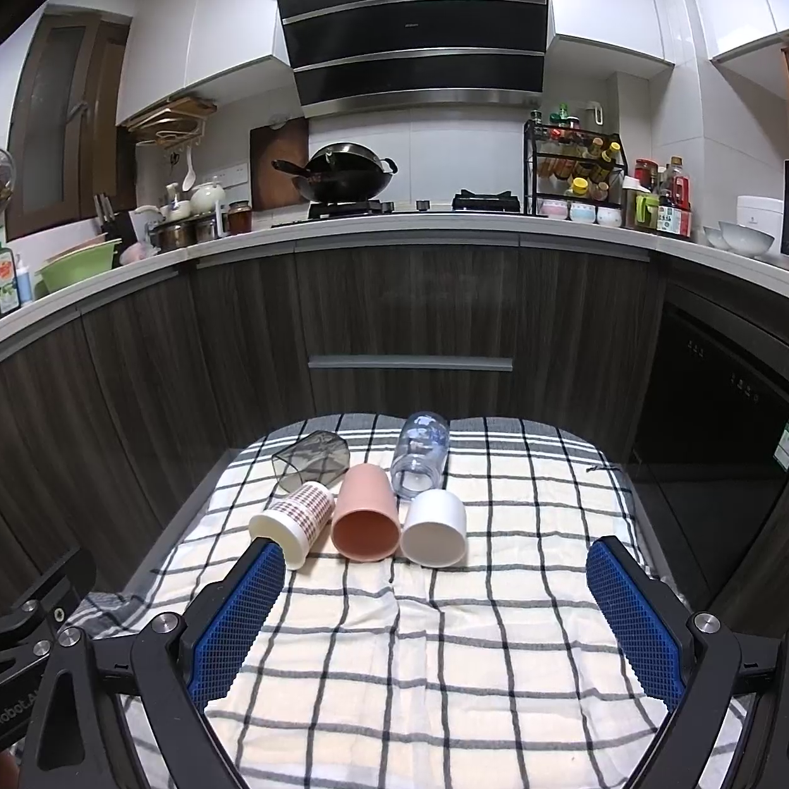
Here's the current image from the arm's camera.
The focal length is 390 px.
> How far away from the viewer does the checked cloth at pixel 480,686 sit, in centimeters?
Relative to the camera, the checked cloth at pixel 480,686 sits at a depth of 28.1 cm.
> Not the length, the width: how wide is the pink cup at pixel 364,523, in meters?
The pink cup at pixel 364,523 measures 0.065 m across.
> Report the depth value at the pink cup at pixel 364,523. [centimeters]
From the lens, the pink cup at pixel 364,523 is about 41.8 cm away.
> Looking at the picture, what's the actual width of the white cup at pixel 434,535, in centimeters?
A grasp on the white cup at pixel 434,535 requires a jaw opening of about 6.3 cm.
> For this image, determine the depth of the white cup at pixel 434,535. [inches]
Seen from the camera, the white cup at pixel 434,535 lies at a depth of 15.0 in.
